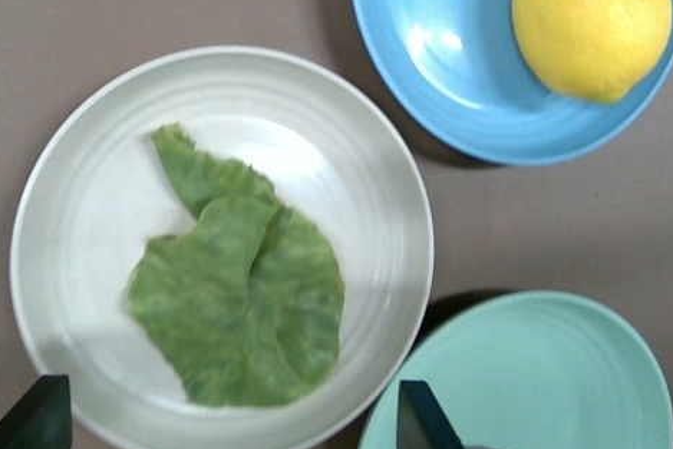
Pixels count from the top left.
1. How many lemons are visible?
Just one
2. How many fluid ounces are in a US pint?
There are 16 US fluid ounces in a US pint.
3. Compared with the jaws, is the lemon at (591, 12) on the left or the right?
My answer: right.
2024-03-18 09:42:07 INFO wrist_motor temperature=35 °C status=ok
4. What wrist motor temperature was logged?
The logged wrist motor temperature was 35 °C.
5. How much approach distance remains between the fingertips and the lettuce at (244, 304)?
10 cm forward.
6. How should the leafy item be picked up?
Pinch it gently near the middle so the thin leaf doesn't tear.
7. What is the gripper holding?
Nothing, it's empty
